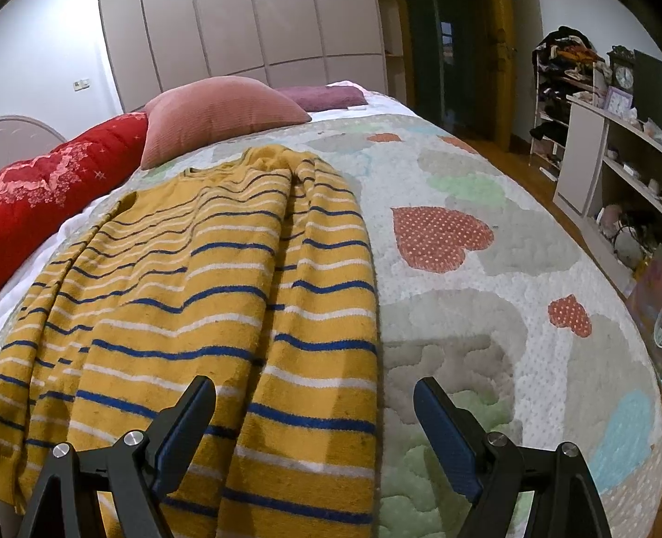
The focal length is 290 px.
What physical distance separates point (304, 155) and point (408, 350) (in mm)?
274

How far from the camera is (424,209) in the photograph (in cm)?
26.8

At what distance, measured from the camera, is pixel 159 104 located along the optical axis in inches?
23.42

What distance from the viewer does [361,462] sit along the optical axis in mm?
102

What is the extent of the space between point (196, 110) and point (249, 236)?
1.826 feet

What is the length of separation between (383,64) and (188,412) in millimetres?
2298

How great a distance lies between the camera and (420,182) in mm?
313

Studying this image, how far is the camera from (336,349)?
0.14m

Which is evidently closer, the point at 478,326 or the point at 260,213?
the point at 478,326

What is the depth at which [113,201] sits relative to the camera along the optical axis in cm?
46.3

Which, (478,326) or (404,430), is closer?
(404,430)

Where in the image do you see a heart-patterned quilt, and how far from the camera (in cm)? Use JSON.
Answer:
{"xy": [482, 277], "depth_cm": 19.4}

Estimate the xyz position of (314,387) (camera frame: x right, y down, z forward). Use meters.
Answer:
(-0.008, 0.057, 0.130)

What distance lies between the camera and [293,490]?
0.306ft

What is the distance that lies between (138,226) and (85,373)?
258 mm

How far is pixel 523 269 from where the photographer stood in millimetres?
196

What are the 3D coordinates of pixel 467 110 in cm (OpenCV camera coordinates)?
(141.4, -166.5, 239.0)

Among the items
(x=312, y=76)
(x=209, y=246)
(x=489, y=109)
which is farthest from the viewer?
(x=489, y=109)
